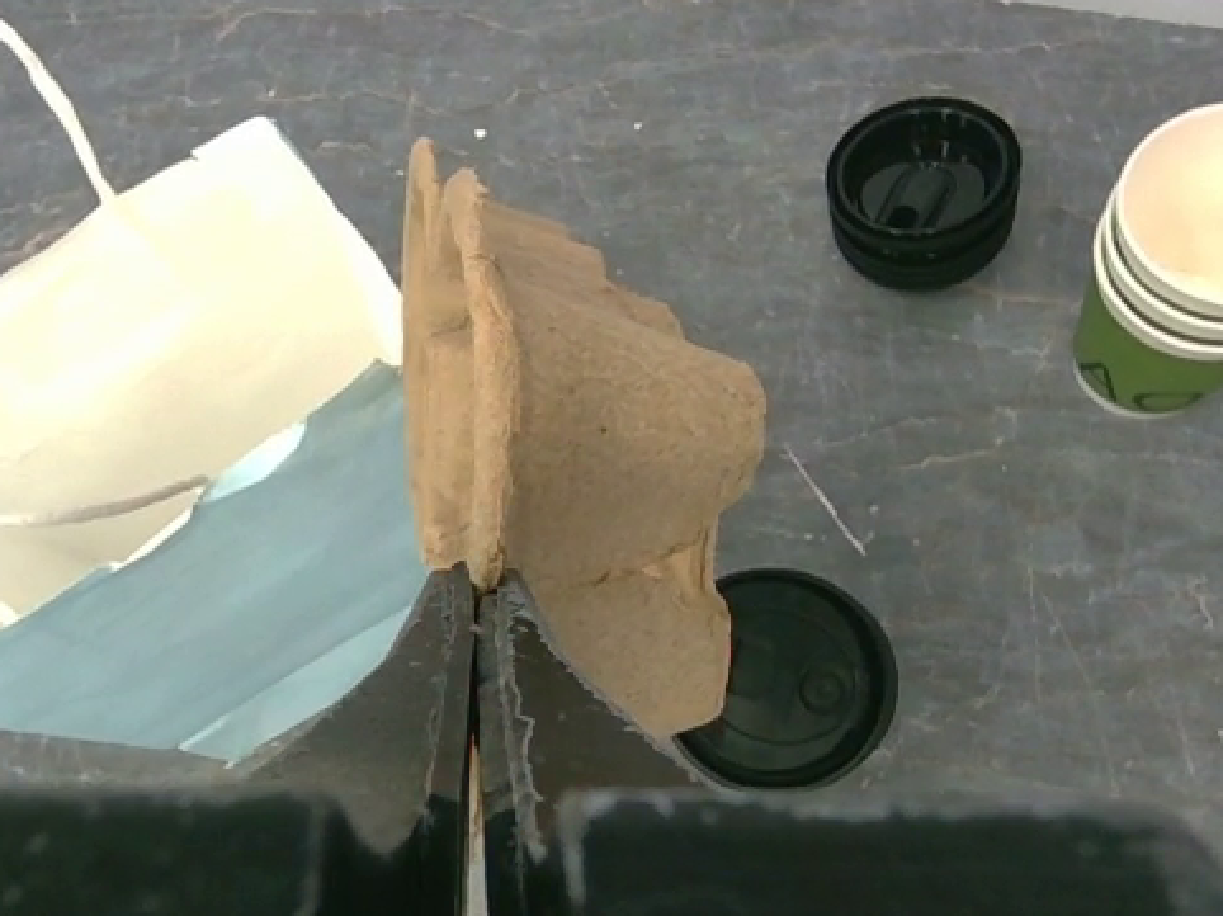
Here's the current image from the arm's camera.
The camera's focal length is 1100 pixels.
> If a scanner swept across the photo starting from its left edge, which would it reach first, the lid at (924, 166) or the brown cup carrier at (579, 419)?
the brown cup carrier
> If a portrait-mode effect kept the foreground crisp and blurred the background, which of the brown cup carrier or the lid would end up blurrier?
the lid
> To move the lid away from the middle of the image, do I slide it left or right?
right
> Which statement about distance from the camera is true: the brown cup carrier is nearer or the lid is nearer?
the brown cup carrier is nearer
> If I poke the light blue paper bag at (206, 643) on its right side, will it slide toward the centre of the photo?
no
